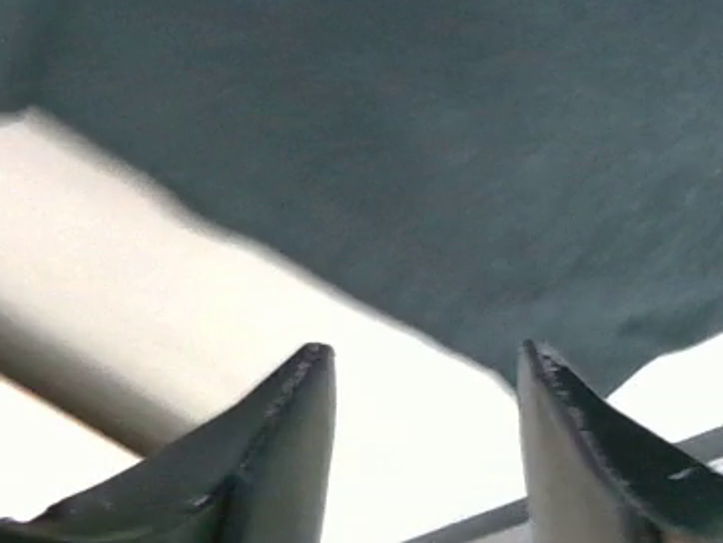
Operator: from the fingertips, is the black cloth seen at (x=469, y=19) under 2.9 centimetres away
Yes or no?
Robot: No
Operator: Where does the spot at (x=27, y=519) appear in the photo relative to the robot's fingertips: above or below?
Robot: Below
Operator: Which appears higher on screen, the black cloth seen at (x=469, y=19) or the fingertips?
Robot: The black cloth seen at (x=469, y=19)
